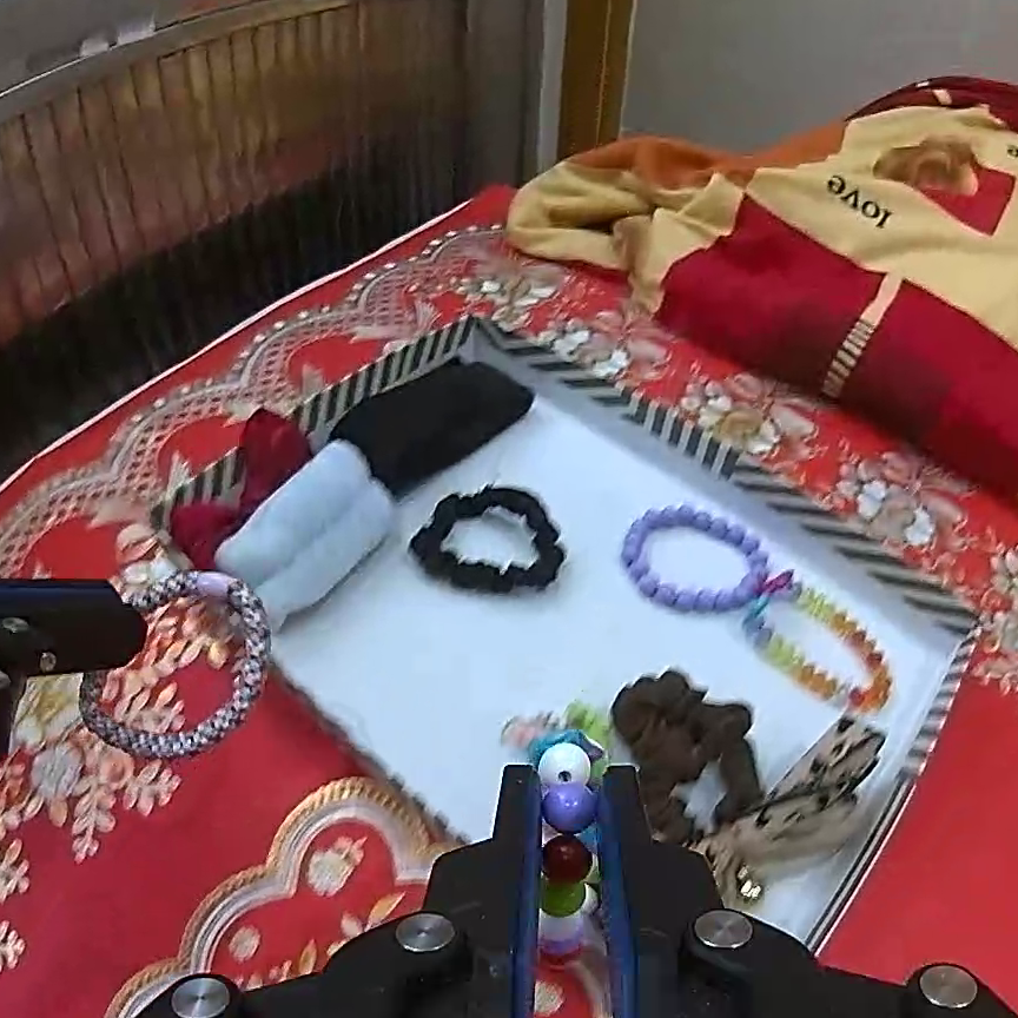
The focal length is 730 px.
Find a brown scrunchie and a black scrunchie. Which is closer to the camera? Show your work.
Brown scrunchie: pixel (666, 722), depth: about 27.8 cm
Black scrunchie: pixel (496, 498), depth: about 34.5 cm
Depths: 27.8 < 34.5
Answer: brown scrunchie
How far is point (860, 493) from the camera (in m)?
0.39
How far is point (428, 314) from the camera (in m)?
0.47
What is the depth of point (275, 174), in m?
0.51
